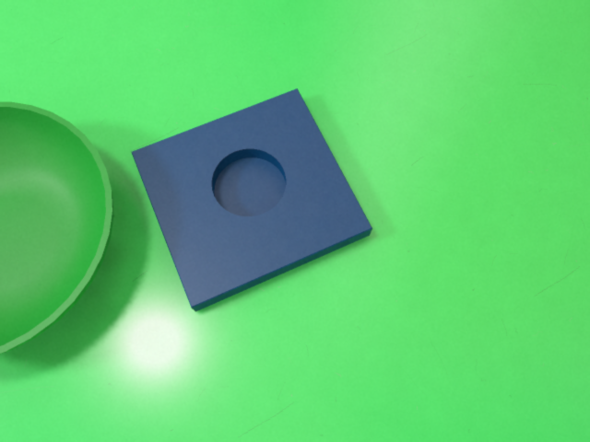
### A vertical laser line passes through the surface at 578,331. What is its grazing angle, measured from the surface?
90 deg

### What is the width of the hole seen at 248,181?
40 millimeters

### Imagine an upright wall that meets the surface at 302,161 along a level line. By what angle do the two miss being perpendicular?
0 deg

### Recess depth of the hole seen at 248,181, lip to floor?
11 millimeters

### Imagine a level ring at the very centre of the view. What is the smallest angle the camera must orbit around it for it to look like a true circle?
20 deg

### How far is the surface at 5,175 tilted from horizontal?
28 deg

